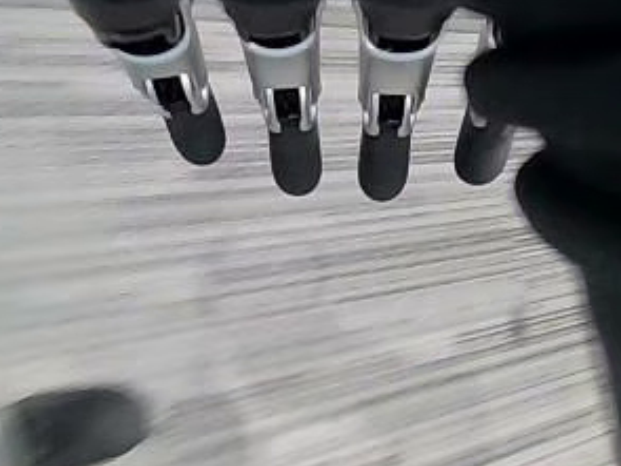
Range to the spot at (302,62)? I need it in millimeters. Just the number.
157
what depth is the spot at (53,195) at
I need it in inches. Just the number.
23.5
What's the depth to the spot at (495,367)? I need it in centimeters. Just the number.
77.9
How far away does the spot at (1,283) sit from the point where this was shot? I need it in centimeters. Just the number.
57.0
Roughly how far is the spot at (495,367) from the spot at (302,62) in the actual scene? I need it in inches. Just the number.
27.3
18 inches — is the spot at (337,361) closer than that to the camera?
nope
